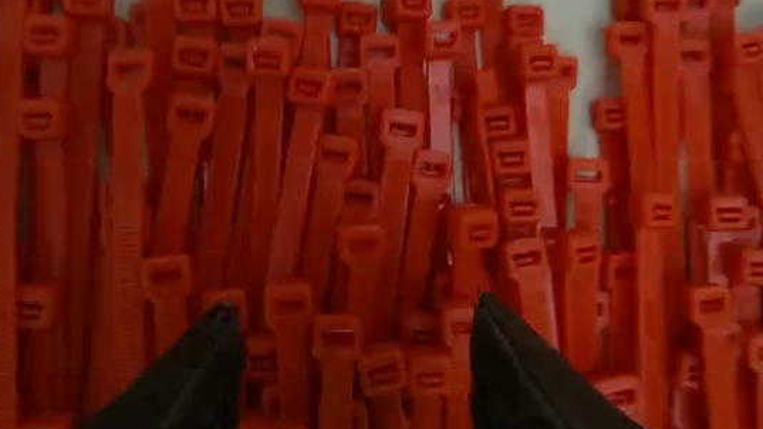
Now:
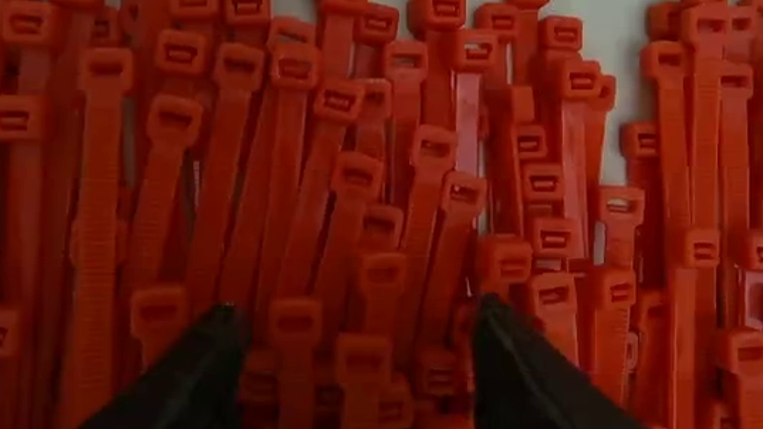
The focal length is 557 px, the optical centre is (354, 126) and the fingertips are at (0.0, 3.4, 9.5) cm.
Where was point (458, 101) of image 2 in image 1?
[430, 86]
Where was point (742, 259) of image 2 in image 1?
[704, 220]
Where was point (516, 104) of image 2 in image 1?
[480, 87]
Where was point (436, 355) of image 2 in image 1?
[418, 318]
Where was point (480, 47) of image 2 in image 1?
[449, 36]
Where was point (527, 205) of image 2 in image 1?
[498, 179]
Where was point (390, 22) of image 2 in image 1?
[369, 17]
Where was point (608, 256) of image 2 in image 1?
[578, 222]
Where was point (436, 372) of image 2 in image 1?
[419, 333]
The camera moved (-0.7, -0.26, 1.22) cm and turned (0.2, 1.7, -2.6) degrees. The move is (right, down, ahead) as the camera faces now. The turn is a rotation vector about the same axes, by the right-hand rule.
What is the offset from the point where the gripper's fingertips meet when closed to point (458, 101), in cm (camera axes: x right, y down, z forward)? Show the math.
In image 1: (430, 86)
Lens distortion: small
Corrected for the turn = (430, 86) rotated by (-0.2, -1.7, 2.6) degrees = (415, 91)
Disparity in x = 415 - 458 = -43 px
Pixels from centre = 415 - 354 = 61 px
Depth = (focal length × move right - pixels from centre × move ahead) / disparity = (557 × (-0.7) - 61 × 1.22) / (-43) = (-389.9 - 74.42) / (-43) = -464.32 / (-43) = 10.8 cm
Right of the camera = (x - centre x) × depth / focal length = (458 - 354) × 10.8 / 557 = 2.0 cm
Down from the camera = (y - centre y) × depth / focal length = (101 - 126) × 10.8 / 557 = -0.5 cm
Offset = (right, down, depth) - fingertips = (2.0, -0.5, 10.8) - (0.0, 3.4, 9.5) = (2.0, -3.9, 1.3) cm
Between the fingers? no
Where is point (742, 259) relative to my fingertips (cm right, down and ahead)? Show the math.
In image 1: (704, 220)
Lens distortion: small
Corrected for the turn = (704, 220) rotated by (-0.2, -1.7, 2.6) degrees = (677, 235)
Disparity in x = 677 - 742 = -65 px
Pixels from centre = 677 - 354 = 323 px
Depth = (focal length × move right - pixels from centre × move ahead) / disparity = (557 × (-0.7) - 323 × 1.22) / (-65) = (-389.9 - 394.06) / (-65) = -783.96 / (-65) = 12.1 cm
Right of the camera = (x - centre x) × depth / focal length = (742 - 354) × 12.1 / 557 = 8.4 cm
Down from the camera = (y - centre y) × depth / focal length = (259 - 126) × 12.1 / 557 = 2.9 cm
Offset = (right, down, depth) - fingertips = (8.4, 2.9, 12.1) - (0.0, 3.4, 9.5) = (8.4, -0.5, 2.6) cm
Between the fingers? no
